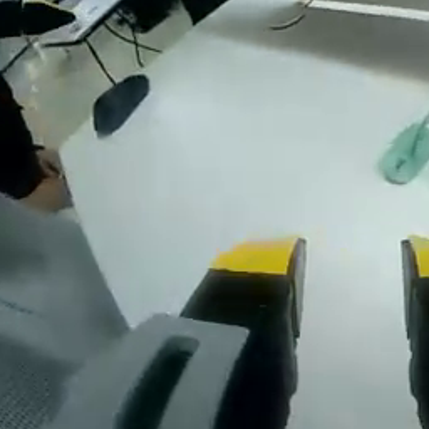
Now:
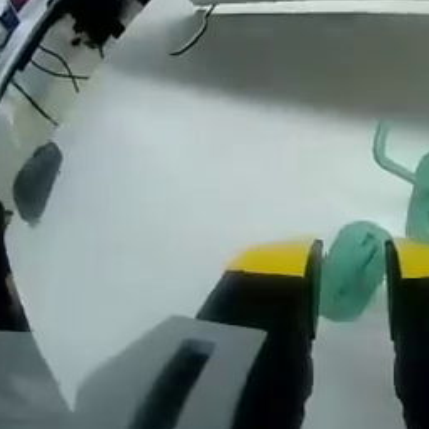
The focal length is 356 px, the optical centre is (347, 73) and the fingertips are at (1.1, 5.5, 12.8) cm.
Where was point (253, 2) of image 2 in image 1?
[345, 2]
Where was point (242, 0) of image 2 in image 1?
out of view
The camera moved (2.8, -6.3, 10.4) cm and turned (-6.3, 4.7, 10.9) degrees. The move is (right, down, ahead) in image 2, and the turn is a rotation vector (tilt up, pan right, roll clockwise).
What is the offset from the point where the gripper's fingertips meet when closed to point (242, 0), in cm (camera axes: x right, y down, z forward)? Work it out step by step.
In image 1: out of view, so can't triangulate
Estimated depth ≈ 29.3 cm
Right of the camera ≈ -9.1 cm
Down from the camera ≈ -6.3 cm
Offset = (right, down, depth) − fingertips = (-9.1, -6.3, 29.3) − (1.1, 5.5, 12.8) = (-10.2, -11.8, 16.5) cm
Would closing now pinch that exact spot? no
